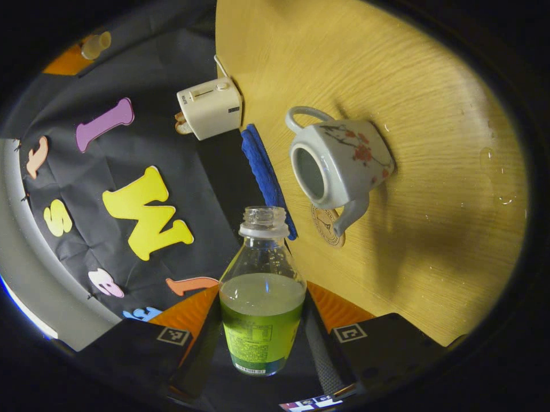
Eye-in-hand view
[request] From where the camera stands, is point (234, 152) or point (281, 282) closer?
[reply] point (281, 282)
[request] What is the distance between the camera and point (226, 139) (centimetres)? Just the number.
[reply] 56.5
[request] So how far away from us is point (142, 297) in this picture (centimetres)? Just the number.
[reply] 59.0
[request] How far is point (301, 308) to point (267, 291) (centimetres)? Just the number.
[reply] 3.2
[request] Camera distance of point (267, 291) (centimetres)? Just the number.
[reply] 9.0
[request] What is the true 3D distance from point (247, 235) to point (142, 297) (centimetres)? Just the number.
[reply] 90.7
[request] i need the depth for point (247, 235)
(in centimetres) Just the number.
[reply] 9.8
